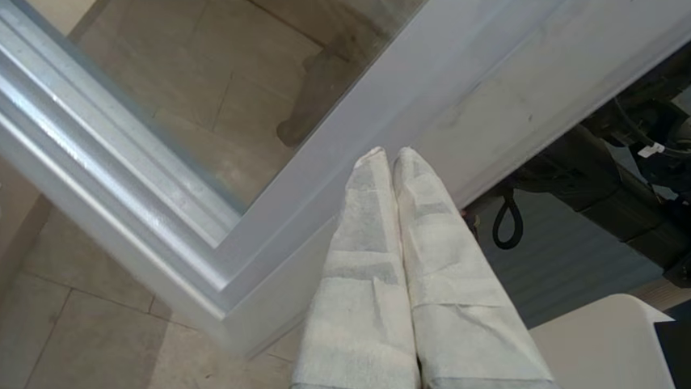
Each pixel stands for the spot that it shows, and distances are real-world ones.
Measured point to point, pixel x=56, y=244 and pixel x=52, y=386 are 300 mm apart.
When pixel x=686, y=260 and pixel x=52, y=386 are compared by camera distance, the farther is pixel x=52, y=386.
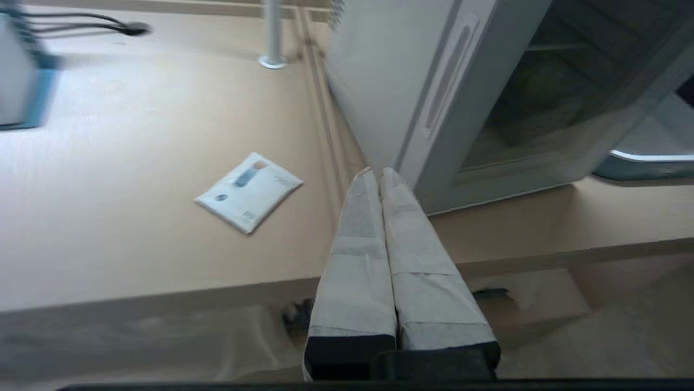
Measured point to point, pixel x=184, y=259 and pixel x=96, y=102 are 350 mm apart.
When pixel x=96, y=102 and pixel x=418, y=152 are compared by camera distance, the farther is pixel x=96, y=102.
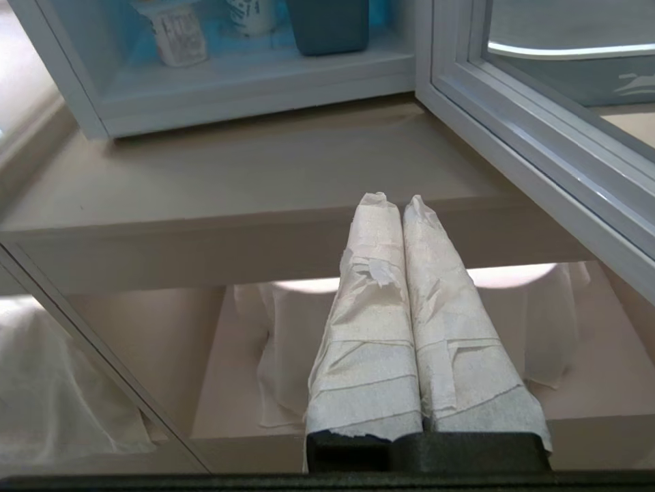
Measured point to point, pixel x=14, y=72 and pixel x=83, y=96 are 342 mm apart.
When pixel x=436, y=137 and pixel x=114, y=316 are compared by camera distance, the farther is pixel x=114, y=316.
